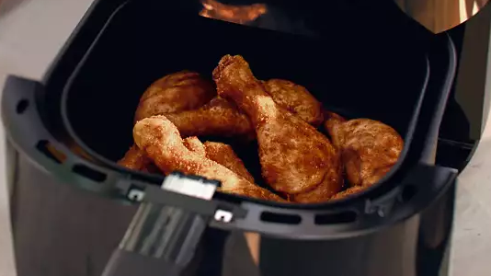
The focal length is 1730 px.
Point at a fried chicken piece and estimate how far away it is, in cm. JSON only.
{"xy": [189, 160], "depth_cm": 93.6}
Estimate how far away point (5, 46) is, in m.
1.243
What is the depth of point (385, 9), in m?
0.986
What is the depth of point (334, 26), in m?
0.999
